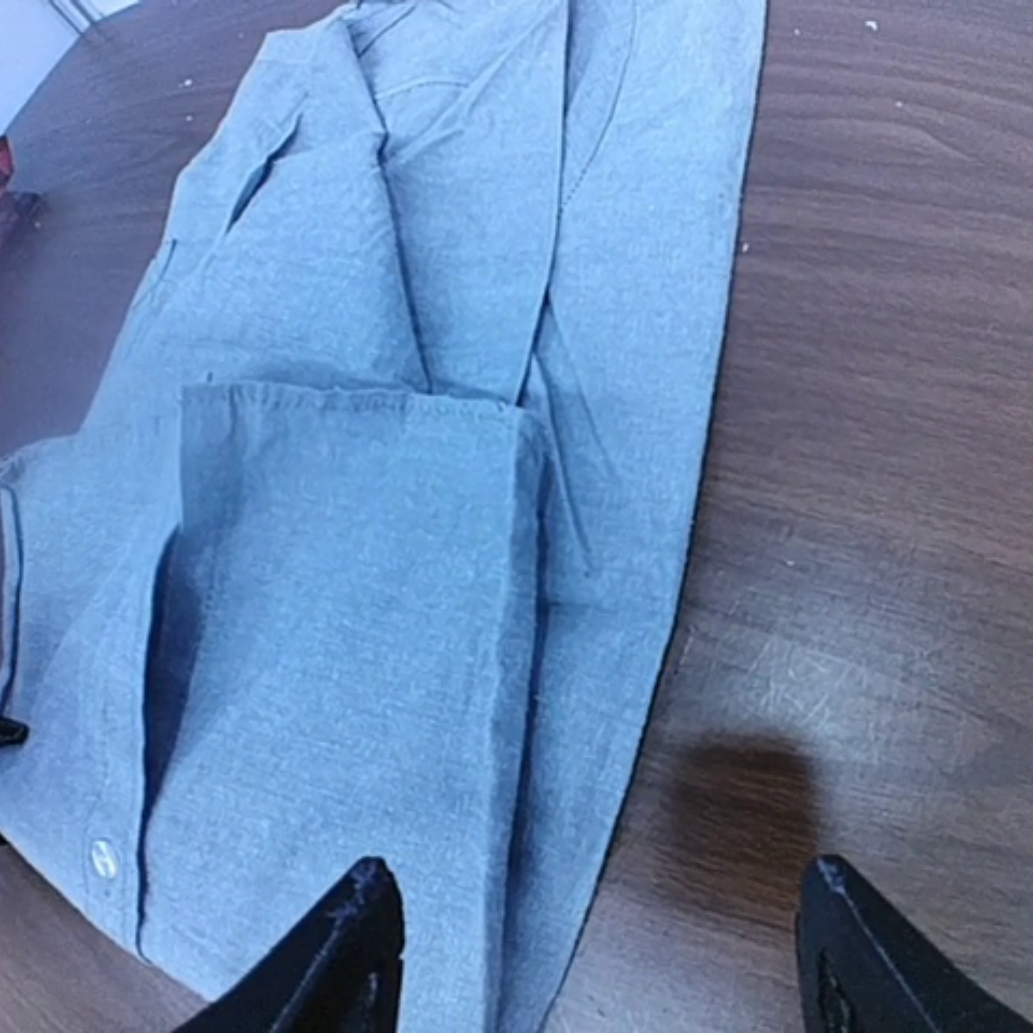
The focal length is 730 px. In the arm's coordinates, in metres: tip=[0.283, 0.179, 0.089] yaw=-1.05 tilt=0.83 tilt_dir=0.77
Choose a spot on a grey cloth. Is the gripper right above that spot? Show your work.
Grey cloth: pixel (349, 554)
Spot straight below the gripper: (686, 853)
Gap right in the picture: about -0.086 m
Gap up in the picture: about 0.079 m
Picture right, in the arm's axes = (cos(yaw), sin(yaw)) = (cos(-1.05), sin(-1.05)) = (0.498, -0.867)
Picture up, in the arm's axes = (-sin(yaw), cos(yaw)) = (0.867, 0.498)
Move = gap right * picture right + gap up * picture up = -0.086 * (0.498, -0.867) + 0.079 * (0.867, 0.498) = (0.026, 0.114) m
Target = tip + move = (0.283, 0.179) + (0.026, 0.114) = (0.309, 0.293) m
Length of the move = sqrt(0.026^2 + 0.114^2) = 0.117 m
Lined up (within 0.02 m)? 0.117 >= 0.02, so no
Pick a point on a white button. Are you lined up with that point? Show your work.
White button: pixel (100, 851)
Spot straight below the gripper: (686, 853)
Gap right in the picture: about -0.181 m
Gap up in the picture: about -0.015 m
Picture right, in the arm's axes = (cos(yaw), sin(yaw)) = (cos(-1.05), sin(-1.05)) = (0.498, -0.867)
Picture up, in the arm's axes = (-sin(yaw), cos(yaw)) = (0.867, 0.498)
Move = gap right * picture right + gap up * picture up = -0.181 * (0.498, -0.867) + (-0.015) * (0.867, 0.498) = (-0.103, 0.149) m
Target = tip + move = (0.283, 0.179) + (-0.103, 0.149) = (0.180, 0.328) m
Length of the move = sqrt((-0.103)^2 + 0.149^2) = 0.181 m
Lined up (within 0.02 m)? 0.181 >= 0.02, so no
